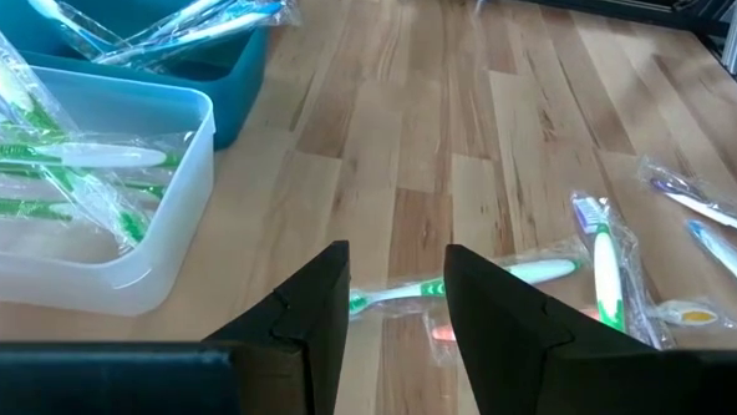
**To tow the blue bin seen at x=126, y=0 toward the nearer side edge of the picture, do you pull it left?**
yes

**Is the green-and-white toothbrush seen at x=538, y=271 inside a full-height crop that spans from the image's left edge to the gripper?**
no

